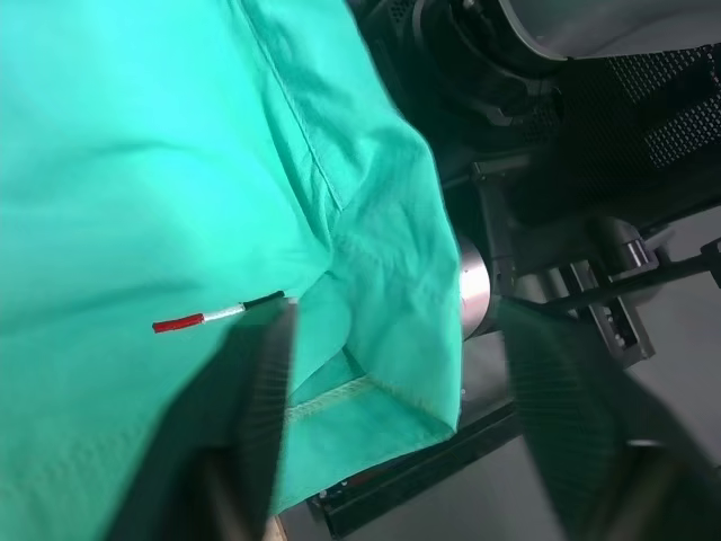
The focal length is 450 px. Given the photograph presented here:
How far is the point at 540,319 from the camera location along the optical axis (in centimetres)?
9.0

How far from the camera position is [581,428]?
0.071 metres

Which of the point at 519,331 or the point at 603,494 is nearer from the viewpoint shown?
the point at 603,494

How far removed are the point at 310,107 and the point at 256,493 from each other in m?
0.143

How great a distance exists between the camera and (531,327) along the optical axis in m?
0.091

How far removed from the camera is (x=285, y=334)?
9.3 cm

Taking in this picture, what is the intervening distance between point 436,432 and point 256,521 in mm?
81

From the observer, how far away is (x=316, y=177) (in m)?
0.174

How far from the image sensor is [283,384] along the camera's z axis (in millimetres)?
88

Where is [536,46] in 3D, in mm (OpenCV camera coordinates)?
(93, -120, 233)

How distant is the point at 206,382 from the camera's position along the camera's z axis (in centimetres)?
7.3

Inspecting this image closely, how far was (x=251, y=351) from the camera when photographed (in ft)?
0.256

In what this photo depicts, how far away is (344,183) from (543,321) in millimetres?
105

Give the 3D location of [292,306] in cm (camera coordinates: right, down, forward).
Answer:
(-1.5, 0.7, 10.0)

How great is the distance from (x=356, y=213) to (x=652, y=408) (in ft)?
0.401

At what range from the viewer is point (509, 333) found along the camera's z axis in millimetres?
102

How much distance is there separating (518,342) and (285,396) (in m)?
0.051

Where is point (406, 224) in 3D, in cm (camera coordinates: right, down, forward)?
(1.6, -1.7, 15.8)

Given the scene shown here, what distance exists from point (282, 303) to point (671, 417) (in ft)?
0.240
